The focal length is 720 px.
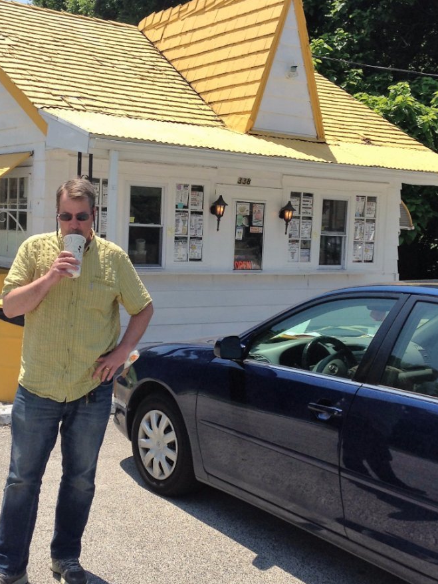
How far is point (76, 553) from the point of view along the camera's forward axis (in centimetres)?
350

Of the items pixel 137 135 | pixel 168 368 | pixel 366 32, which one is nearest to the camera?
pixel 168 368

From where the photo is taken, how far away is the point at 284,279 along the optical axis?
10145 millimetres

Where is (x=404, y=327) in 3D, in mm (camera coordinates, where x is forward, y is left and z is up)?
(3422, -860, -163)

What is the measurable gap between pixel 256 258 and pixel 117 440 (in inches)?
177

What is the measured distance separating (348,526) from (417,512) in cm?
42

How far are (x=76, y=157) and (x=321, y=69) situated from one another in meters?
11.0

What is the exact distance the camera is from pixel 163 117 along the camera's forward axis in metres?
9.08

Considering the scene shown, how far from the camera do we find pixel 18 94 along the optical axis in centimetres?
799

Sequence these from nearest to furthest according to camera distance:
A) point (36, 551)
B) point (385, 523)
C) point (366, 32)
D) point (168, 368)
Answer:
1. point (385, 523)
2. point (36, 551)
3. point (168, 368)
4. point (366, 32)

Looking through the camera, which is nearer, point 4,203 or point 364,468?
point 364,468

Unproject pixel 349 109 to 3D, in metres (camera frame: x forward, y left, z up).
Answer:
(12.72, -2.29, 3.19)

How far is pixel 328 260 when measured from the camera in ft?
35.2

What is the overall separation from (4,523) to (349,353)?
187 cm

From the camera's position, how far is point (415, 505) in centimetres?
308

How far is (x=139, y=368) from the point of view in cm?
481

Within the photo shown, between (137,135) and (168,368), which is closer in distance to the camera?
(168,368)

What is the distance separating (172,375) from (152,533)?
95 cm

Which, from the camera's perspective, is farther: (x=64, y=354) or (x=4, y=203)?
(x=4, y=203)

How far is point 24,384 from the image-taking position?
10.7ft

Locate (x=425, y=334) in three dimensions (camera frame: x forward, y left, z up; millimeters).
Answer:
(3356, -936, -193)

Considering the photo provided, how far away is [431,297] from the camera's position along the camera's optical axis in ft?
11.2

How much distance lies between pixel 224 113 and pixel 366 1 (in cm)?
1032
